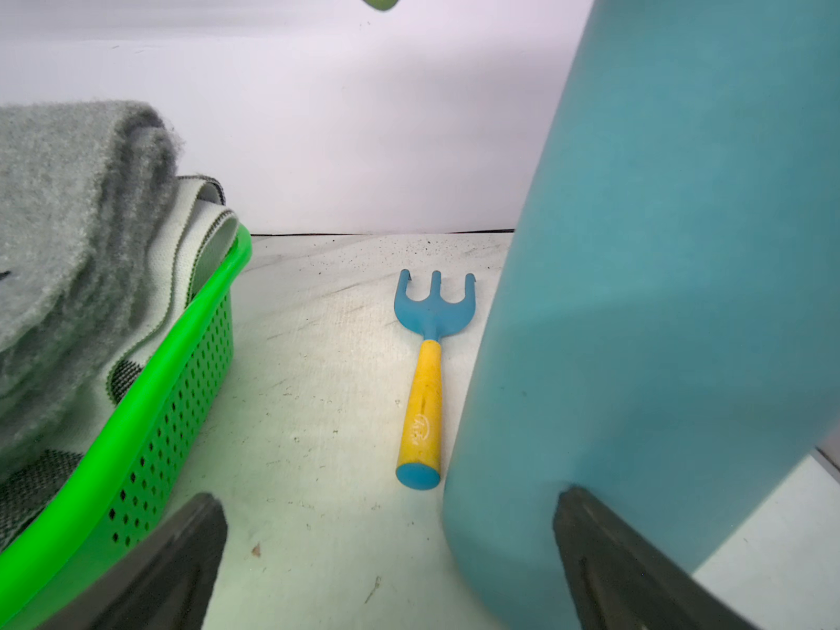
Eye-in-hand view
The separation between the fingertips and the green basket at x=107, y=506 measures 3.8 inches.
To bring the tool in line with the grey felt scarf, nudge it left.
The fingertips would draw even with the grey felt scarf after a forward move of 4.5 inches.
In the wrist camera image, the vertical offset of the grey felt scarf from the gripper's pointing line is 2.3 inches up.
